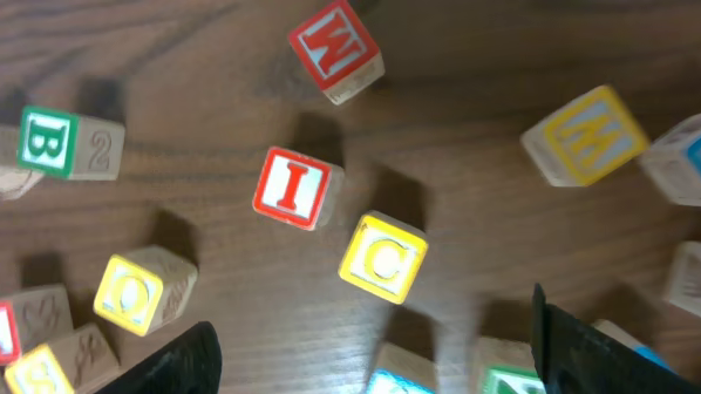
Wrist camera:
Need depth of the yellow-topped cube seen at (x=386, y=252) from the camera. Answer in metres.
0.162 m.

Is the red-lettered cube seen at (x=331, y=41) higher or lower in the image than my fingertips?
Higher.

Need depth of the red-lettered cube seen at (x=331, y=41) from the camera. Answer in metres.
0.161 m.

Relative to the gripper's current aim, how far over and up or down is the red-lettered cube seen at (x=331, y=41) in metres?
Left 0.015 m, then up 0.069 m.

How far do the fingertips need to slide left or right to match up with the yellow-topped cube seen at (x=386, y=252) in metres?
Right 0.008 m.

